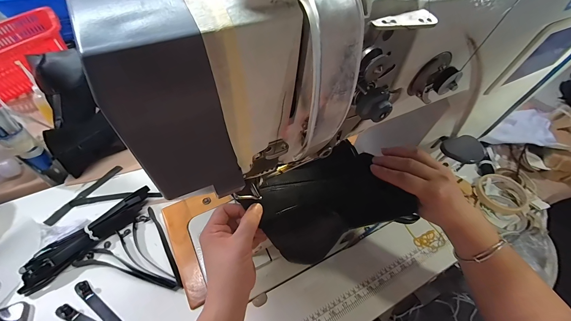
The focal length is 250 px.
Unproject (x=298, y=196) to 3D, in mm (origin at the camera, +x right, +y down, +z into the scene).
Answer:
(17, 46, 320)

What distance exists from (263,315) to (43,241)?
43.3 centimetres

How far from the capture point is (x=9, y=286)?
423 mm

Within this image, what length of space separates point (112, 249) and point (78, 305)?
0.296 feet

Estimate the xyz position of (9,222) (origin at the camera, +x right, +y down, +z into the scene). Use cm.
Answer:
(-54.2, 12.2, 49.9)

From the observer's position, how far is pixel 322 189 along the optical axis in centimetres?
32.6

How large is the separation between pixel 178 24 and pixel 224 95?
0.04 m

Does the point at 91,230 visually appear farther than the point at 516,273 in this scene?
Yes

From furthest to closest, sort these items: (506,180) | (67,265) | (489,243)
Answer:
(506,180), (67,265), (489,243)

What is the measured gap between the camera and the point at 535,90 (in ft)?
1.21

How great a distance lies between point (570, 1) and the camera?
0.21 m

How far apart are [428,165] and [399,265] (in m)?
0.21

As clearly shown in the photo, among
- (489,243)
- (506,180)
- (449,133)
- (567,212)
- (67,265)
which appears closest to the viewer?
(489,243)

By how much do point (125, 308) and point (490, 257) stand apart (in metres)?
0.54

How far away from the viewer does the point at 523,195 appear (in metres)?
0.51

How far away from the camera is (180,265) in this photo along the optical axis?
1.428 ft

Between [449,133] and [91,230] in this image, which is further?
[91,230]

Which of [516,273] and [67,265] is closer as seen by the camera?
[516,273]

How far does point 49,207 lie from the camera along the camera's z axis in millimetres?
533

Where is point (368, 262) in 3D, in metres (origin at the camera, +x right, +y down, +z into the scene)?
(0.149, 0.182, 0.452)

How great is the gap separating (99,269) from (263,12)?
516 mm

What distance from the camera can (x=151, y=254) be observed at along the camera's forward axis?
45.6 centimetres

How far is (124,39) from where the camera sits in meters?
0.10
